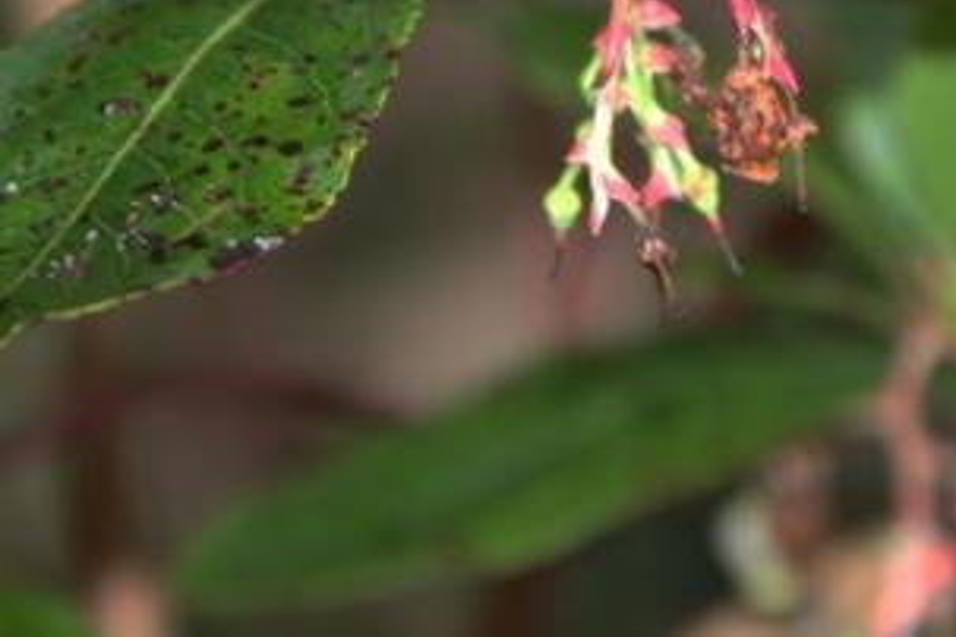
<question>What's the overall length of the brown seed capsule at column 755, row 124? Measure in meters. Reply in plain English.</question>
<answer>Lengthwise, the brown seed capsule at column 755, row 124 comes in at around 0.010 m.</answer>
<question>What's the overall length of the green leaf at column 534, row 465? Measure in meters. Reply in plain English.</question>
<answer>Lengthwise, the green leaf at column 534, row 465 comes in at around 0.085 m.</answer>
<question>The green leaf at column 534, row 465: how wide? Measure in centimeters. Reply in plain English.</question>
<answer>The span of the green leaf at column 534, row 465 from edge to edge is 2.1 cm.</answer>
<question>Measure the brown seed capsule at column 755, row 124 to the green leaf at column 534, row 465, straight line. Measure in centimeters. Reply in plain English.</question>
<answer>The segment joining the brown seed capsule at column 755, row 124 and the green leaf at column 534, row 465 has a length of 13.8 cm.</answer>
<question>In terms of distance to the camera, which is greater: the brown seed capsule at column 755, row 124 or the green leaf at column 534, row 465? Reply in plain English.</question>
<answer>Of the brown seed capsule at column 755, row 124 and the green leaf at column 534, row 465, the one with the larger depth is the green leaf.</answer>
